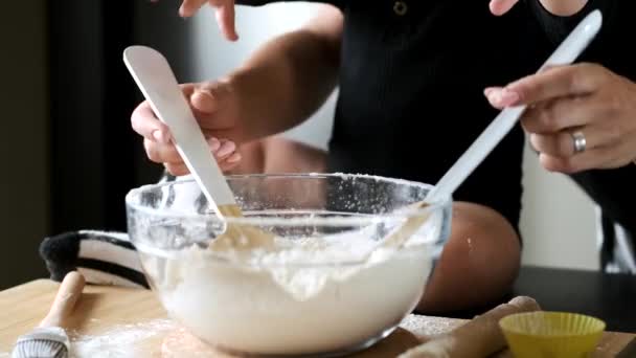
Q: Could you estimate how far the black and white striped cloth seen at <94, 258> is from the camera? [centimeters] No need to be exact.
A: around 137 centimeters
Q: Please tell me how long the bowl rim is. [centimeters] No need to be exact.
A: around 24 centimeters
